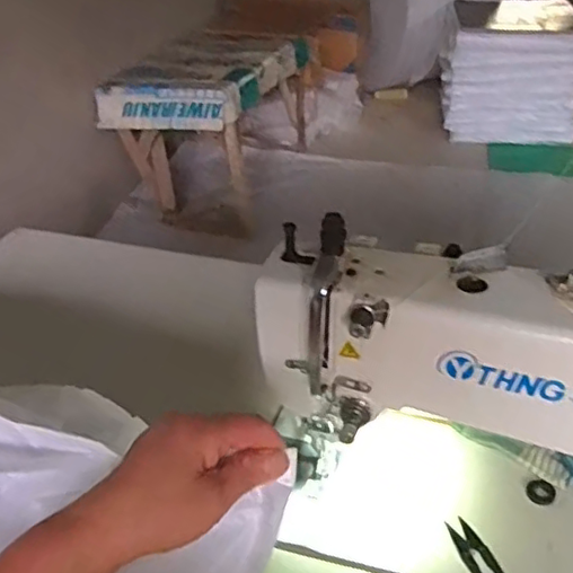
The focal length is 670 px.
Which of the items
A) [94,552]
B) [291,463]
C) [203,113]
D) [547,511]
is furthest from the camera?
[203,113]

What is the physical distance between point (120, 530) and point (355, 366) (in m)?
0.214

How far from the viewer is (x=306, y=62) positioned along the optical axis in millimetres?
2835

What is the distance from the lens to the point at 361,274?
48.6cm

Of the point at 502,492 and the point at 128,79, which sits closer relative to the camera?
the point at 502,492

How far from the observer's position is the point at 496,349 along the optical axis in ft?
1.468

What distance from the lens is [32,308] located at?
91.9cm

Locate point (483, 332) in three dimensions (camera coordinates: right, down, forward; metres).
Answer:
(0.132, 0.031, 0.450)

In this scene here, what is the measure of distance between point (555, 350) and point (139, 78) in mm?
2145

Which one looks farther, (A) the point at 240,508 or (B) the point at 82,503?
(A) the point at 240,508

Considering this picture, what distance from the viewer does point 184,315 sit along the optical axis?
3.293ft

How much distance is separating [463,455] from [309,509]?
0.510ft

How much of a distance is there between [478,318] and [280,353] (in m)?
0.150

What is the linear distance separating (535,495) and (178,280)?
594mm

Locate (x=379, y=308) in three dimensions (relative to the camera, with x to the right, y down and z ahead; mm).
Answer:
(63, 15, 453)

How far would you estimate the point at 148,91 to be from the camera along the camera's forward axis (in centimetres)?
232.0

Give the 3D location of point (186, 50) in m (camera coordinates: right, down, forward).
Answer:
(-0.388, -0.920, 2.614)

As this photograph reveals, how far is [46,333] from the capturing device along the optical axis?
0.927 metres

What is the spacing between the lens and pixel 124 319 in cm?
97.6

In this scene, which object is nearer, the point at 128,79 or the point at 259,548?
the point at 259,548

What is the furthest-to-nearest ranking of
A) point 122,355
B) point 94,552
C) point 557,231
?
point 557,231, point 122,355, point 94,552

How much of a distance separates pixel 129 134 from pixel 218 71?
40.7cm

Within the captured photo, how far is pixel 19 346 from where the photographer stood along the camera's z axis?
912mm
